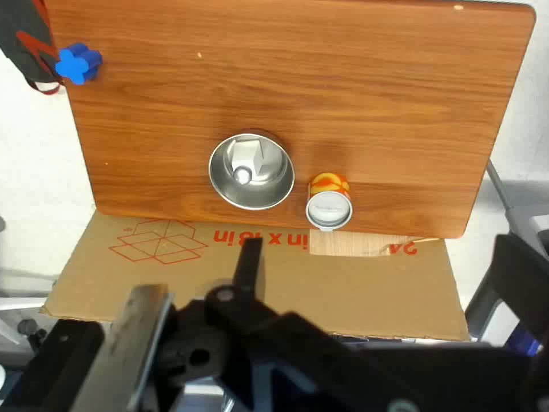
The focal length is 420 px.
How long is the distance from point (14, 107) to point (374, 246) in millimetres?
1254

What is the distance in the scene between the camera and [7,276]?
178.2 centimetres

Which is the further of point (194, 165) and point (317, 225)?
point (194, 165)

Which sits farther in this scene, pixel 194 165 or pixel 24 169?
pixel 24 169

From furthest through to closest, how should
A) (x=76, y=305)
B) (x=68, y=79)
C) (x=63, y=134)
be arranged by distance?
(x=63, y=134) > (x=76, y=305) > (x=68, y=79)

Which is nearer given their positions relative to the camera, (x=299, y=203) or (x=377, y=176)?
(x=377, y=176)

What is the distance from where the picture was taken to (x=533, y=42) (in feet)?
3.626

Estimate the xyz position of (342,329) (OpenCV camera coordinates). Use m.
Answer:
(0.096, 0.174, 0.584)

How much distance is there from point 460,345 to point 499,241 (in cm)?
7.1

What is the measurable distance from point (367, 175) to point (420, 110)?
0.392 ft

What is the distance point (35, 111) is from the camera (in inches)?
54.16

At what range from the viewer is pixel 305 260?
670 mm

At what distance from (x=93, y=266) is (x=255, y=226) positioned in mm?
259

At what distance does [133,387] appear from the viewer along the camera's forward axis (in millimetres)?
84

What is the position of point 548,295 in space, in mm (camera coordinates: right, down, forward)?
(82, 27, 121)

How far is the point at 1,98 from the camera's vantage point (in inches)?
53.67

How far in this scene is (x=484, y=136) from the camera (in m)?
0.560

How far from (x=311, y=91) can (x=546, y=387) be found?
1.705 ft

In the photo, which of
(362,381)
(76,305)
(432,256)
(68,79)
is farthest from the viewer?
(432,256)

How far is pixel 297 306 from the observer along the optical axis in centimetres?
61.2

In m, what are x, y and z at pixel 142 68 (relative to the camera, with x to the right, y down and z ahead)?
(-0.172, -0.180, 0.563)

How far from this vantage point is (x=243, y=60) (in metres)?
0.543

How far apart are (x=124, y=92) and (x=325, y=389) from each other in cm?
58.1
